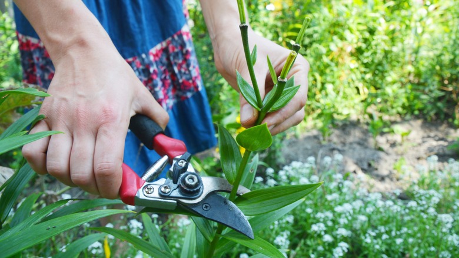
Q: Can I get the width of the narrow green leaf near x=273, y=198 (inches)? Leave out the unit.
A: 0.8
Q: In the real world, how long is the narrow green leaf near x=273, y=198 (inches)? Leave out the unit.
A: 3.1
Q: What's the distance from my viewpoint to the narrow green leaf near x=273, y=198 (inches)? Leave out the unit.
A: 21.8
